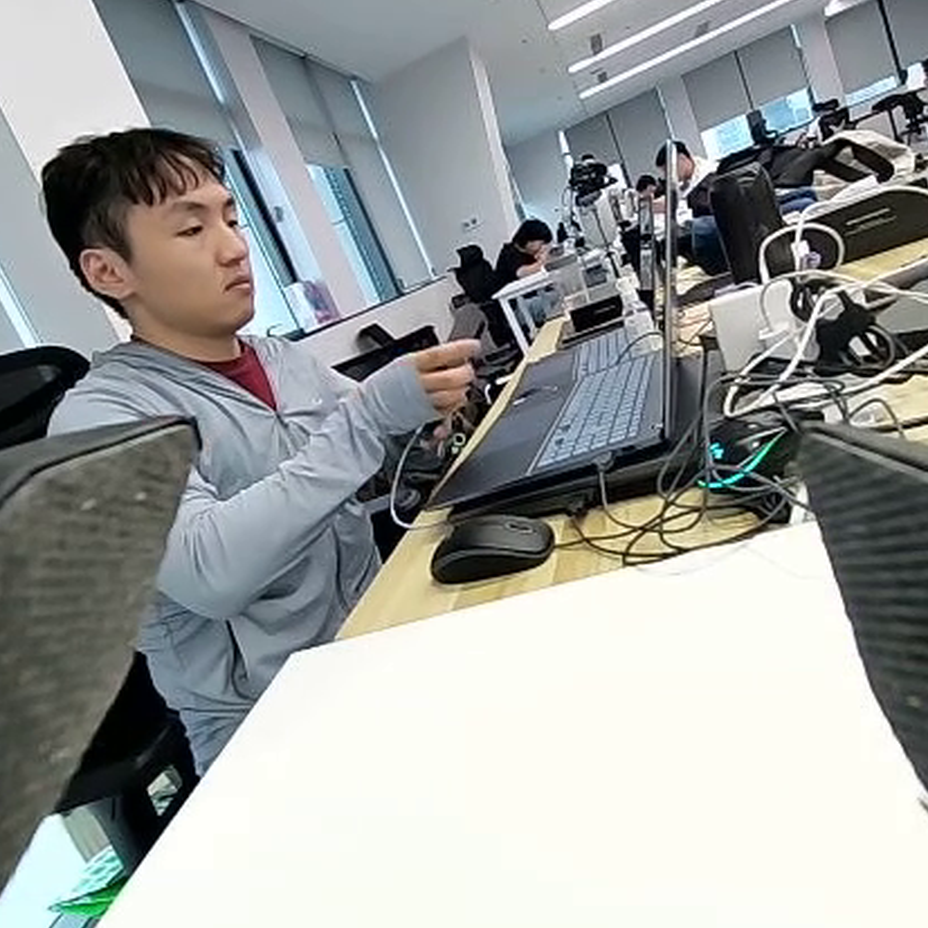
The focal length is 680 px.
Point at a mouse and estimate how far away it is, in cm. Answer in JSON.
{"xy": [488, 547], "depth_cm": 58.8}
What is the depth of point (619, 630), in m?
0.437
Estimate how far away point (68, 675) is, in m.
0.069
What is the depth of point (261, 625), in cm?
79.2
